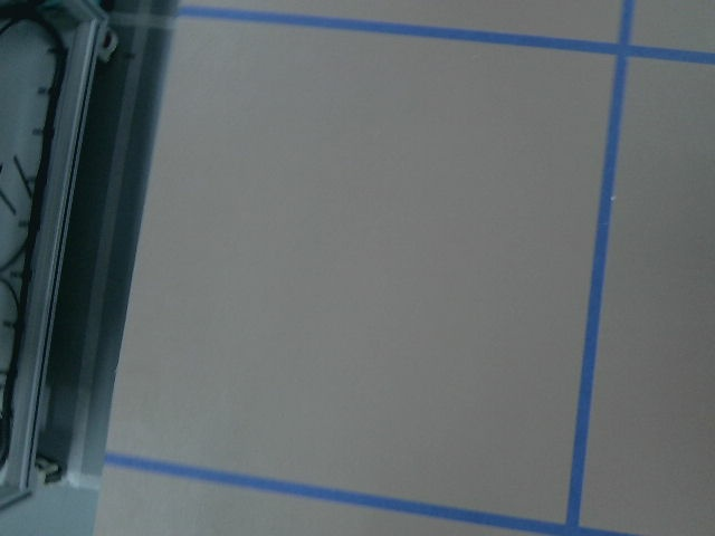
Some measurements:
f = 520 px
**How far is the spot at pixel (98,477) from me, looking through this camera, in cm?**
50.4 cm

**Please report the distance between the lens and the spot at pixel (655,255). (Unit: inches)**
17.3 in

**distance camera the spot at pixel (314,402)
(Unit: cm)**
45.4 cm

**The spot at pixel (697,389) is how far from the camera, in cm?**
43.0 cm

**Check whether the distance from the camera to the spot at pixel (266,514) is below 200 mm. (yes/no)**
no

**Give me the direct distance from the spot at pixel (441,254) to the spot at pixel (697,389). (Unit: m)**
0.239 m

